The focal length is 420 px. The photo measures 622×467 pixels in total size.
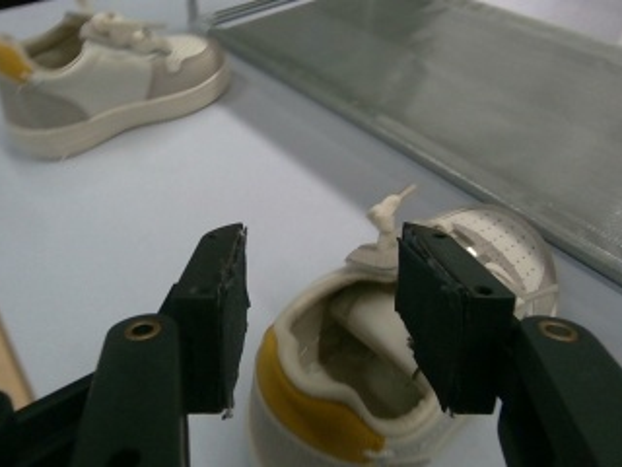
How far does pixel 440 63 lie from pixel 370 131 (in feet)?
0.409

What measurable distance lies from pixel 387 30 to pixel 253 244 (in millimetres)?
294

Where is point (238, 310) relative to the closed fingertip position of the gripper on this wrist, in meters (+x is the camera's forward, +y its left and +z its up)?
(-0.028, 0.017, -0.009)

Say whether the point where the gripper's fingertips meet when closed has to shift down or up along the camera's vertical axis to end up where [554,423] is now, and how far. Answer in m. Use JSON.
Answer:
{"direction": "down", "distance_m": 0.018}

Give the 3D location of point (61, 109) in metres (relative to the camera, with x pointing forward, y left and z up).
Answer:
(0.250, 0.154, 0.076)

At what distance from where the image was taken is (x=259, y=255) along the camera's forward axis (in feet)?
0.745

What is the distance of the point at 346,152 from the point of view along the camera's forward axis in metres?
0.289

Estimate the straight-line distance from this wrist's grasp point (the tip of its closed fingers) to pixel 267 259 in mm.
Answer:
116

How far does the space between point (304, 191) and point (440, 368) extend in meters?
0.191

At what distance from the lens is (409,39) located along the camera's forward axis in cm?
40.3

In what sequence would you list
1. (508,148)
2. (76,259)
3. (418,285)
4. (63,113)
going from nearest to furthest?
(418,285) → (76,259) → (63,113) → (508,148)

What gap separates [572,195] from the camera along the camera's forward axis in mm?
263

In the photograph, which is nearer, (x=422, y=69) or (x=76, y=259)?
(x=76, y=259)

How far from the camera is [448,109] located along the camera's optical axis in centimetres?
32.3

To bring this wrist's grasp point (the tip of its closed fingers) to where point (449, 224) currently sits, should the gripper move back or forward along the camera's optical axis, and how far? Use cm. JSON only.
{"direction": "forward", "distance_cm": 7.0}

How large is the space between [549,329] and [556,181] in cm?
23.7

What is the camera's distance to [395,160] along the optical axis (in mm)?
284

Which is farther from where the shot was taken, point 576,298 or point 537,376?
point 576,298

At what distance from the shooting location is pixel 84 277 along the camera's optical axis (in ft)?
0.699

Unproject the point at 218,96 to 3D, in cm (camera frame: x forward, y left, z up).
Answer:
(32.3, 7.2, 10.6)

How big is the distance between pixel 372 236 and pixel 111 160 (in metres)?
0.179

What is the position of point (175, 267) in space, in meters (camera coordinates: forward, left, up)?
(0.220, 0.072, -0.018)

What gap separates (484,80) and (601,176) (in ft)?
0.410

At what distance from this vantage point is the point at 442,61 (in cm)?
37.5

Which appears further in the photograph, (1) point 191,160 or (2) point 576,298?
(1) point 191,160

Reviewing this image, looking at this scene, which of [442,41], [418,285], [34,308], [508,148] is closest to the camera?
[418,285]

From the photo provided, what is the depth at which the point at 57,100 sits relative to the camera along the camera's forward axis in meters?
0.245
